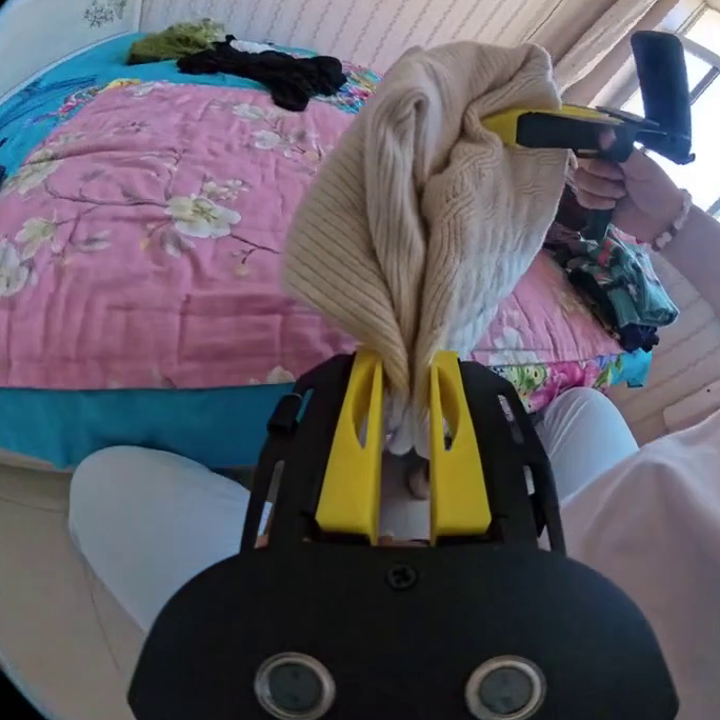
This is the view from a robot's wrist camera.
1. Distance from camera: which is greater, pixel (506, 488) or pixel (274, 176)? Answer in JSON.
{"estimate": "pixel (274, 176)"}
2. How far off is pixel (494, 351) from whoever took this picture (centimetres)? Answer in JSON.
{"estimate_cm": 39.2}
3. Find the distance between pixel (274, 176) and pixel (258, 377). Give it in centimetres. Answer in JSON.
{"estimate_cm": 31.7}
4. Using depth, how far is pixel (268, 290) from pixel (177, 482) (centimetres)? Answer in JSON.
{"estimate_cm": 19.7}
5. Distance of pixel (177, 482) from camera < 15 cm? Answer in JSON.
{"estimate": false}
